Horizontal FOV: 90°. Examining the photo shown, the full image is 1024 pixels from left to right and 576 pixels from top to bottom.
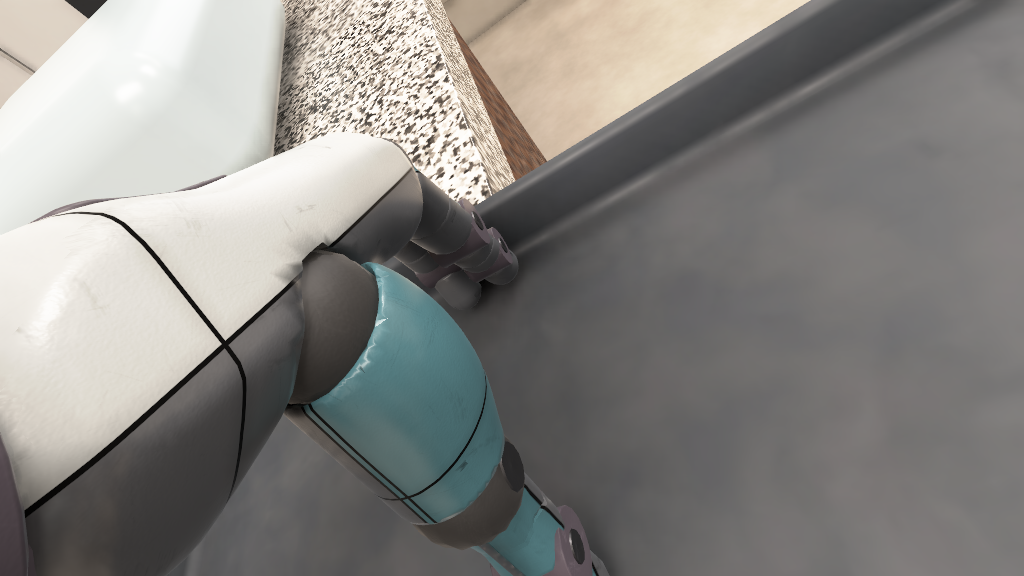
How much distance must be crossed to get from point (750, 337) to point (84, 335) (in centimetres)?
19.1

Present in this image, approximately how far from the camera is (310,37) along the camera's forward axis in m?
0.689

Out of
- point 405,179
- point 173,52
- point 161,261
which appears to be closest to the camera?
point 161,261

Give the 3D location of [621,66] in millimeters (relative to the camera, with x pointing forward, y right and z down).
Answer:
(1758, 375, -759)

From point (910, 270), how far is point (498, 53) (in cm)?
229.0

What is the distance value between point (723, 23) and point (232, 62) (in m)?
1.564

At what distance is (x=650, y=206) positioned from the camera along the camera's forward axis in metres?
0.244

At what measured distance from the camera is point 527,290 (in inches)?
10.22

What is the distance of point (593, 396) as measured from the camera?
8.39 inches

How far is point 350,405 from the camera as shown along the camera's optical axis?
3.72 inches

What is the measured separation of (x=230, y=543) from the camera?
0.939 feet

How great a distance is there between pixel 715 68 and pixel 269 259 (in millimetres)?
202

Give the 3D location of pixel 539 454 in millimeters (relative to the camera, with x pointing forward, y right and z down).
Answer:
(213, 11, 69)

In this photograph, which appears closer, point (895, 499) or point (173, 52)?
point (895, 499)

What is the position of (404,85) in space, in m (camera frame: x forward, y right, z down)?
(0.476, -0.100, -0.188)

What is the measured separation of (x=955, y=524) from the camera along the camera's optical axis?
13.9 cm

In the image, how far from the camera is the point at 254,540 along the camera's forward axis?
0.277 metres

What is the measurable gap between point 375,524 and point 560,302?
13.6cm

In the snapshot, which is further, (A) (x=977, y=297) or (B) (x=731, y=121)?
(B) (x=731, y=121)

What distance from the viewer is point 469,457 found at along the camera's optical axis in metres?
0.111

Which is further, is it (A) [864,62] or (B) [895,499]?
(A) [864,62]

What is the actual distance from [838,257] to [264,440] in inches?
7.65

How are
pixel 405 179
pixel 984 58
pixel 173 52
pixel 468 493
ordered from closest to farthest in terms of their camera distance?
pixel 468 493
pixel 405 179
pixel 984 58
pixel 173 52
